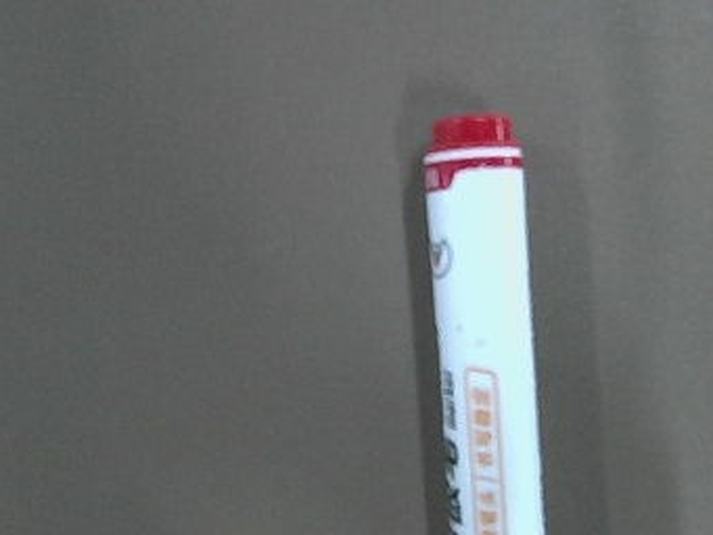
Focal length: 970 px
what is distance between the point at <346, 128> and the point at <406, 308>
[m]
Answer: 0.032
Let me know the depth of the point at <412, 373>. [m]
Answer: 0.163
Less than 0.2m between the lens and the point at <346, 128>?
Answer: Yes
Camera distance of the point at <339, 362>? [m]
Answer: 0.164
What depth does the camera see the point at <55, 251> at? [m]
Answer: 0.166
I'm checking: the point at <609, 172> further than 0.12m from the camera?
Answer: Yes
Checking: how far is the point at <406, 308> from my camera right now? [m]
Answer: 0.163
